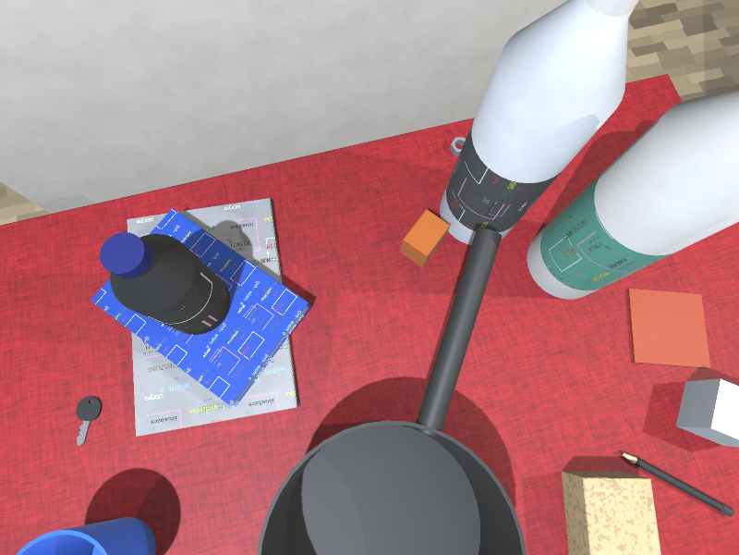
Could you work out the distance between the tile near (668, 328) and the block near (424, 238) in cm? 28.8
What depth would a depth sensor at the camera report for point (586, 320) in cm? 51.0
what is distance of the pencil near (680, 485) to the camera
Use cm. 45.9
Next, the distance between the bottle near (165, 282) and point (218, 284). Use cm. 8.9
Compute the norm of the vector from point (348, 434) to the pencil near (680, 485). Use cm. 33.4
